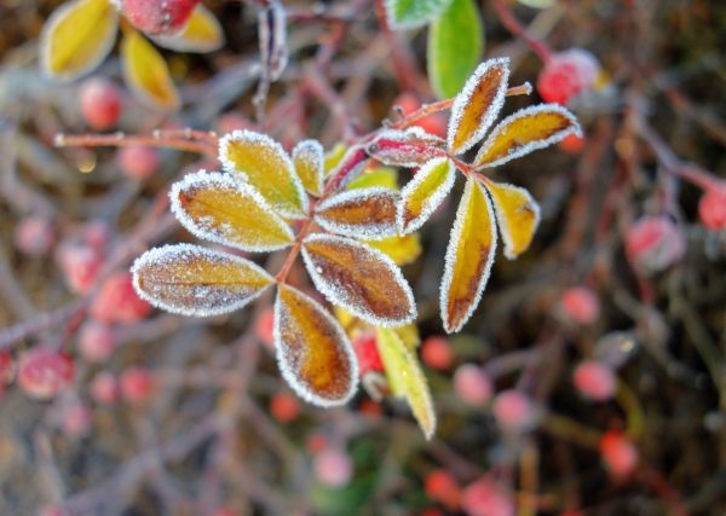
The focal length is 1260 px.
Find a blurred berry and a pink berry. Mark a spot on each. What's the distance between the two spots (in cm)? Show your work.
Blurred berry: at (568, 75), depth ≈ 27.2 cm
Pink berry: at (655, 243), depth ≈ 31.6 cm
Difference across the image ≈ 4.6 cm
Depth difference = 31.6 - 27.2 = 4.4 cm
Total distance = √(difference across the image² + depth difference²) = √(4.6² + 4.4²) = 6.4 cm
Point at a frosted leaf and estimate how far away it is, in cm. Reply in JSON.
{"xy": [467, 258], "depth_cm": 20.2}
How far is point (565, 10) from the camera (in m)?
0.397
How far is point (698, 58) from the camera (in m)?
0.411
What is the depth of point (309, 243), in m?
0.212
